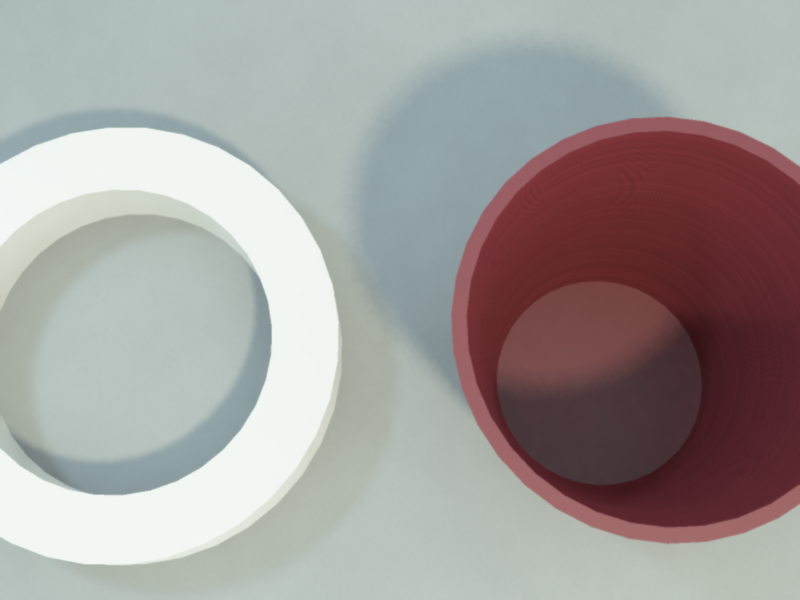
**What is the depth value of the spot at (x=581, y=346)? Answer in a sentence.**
Looking through the camera, the spot at (x=581, y=346) is about 34.2 cm away.

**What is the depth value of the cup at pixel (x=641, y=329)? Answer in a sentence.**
Looking through the camera, the cup at pixel (x=641, y=329) is about 34.3 cm away.

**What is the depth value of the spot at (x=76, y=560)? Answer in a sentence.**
Looking through the camera, the spot at (x=76, y=560) is about 31.2 cm away.

